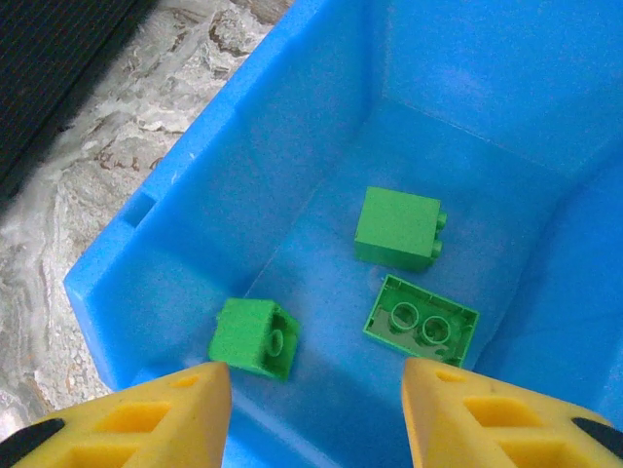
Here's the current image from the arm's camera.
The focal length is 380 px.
Going straight to the hollow-up brick seen at (422,322) from the tilted green brick seen at (254,336), does the wrist move toward the image's right or left side?
right
Nudge the tilted green brick seen at (254,336) a little rightward in the picture: are the side-lying brick seen at (396,229) and the tilted green brick seen at (254,336) then further apart or closer together?
closer together
If an object at the centre and the hollow-up brick seen at (422,322) were listed from right to left, would the hollow-up brick seen at (422,322) be listed before or after the centre object?
before
